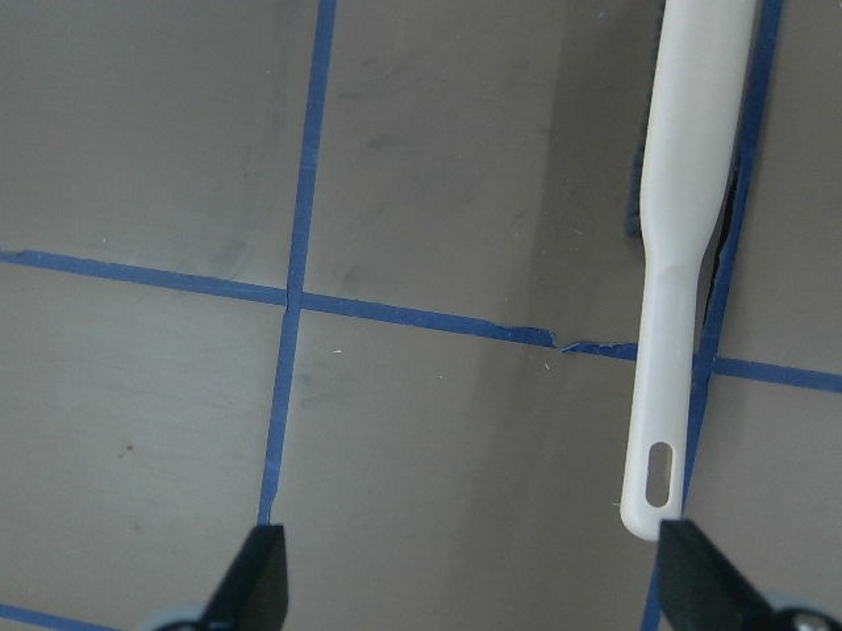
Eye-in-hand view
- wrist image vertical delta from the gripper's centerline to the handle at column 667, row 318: 1.8 in up
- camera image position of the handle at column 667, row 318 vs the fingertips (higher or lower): Higher
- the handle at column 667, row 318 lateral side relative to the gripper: Right
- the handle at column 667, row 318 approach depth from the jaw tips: 4.8 in
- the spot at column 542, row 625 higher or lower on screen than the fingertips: Lower
